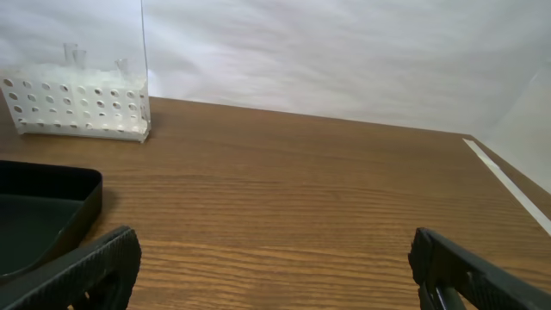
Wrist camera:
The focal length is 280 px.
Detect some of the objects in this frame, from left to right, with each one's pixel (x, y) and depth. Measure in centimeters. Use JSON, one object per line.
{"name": "black tray", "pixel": [46, 212], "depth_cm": 30.8}
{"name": "clear plastic tube", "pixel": [69, 48], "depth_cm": 53.8}
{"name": "clear plastic tube", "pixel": [79, 56], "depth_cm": 54.9}
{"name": "white perforated plastic basket", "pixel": [120, 111], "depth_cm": 42.5}
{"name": "clear plastic tube", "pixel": [121, 64], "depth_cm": 55.8}

